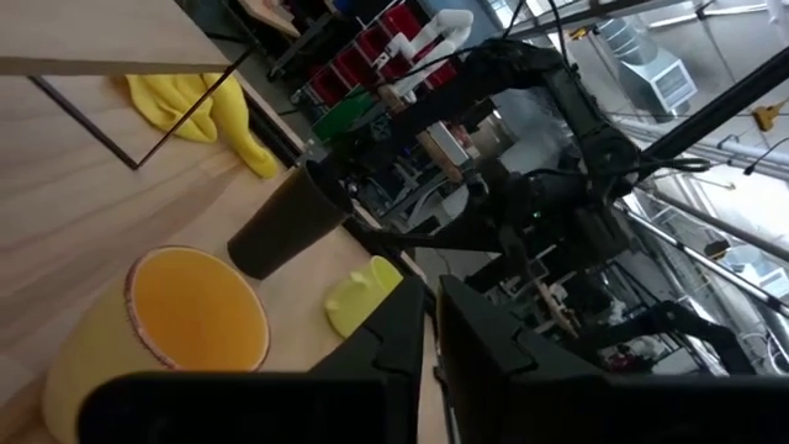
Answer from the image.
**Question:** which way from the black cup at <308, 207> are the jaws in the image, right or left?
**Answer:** Right.

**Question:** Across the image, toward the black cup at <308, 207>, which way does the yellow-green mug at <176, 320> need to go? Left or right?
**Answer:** Right.

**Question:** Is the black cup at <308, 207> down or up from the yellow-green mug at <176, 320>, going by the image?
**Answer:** Up.

